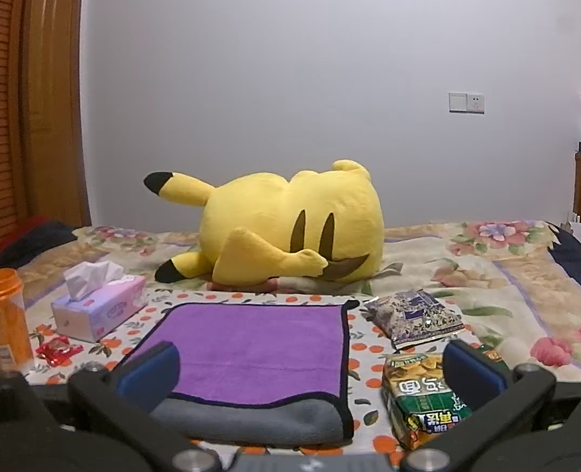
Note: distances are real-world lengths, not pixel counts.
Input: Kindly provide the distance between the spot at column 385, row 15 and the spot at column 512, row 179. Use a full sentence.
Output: The distance separating the spot at column 385, row 15 and the spot at column 512, row 179 is roughly 0.99 m.
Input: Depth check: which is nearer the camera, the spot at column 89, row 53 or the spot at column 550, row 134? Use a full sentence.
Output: Of the spot at column 89, row 53 and the spot at column 550, row 134, the lower depth value goes to the spot at column 550, row 134.
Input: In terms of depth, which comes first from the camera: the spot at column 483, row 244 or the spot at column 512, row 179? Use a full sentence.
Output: Of the two, the spot at column 483, row 244 and the spot at column 512, row 179, the one nearest the camera is the spot at column 483, row 244.
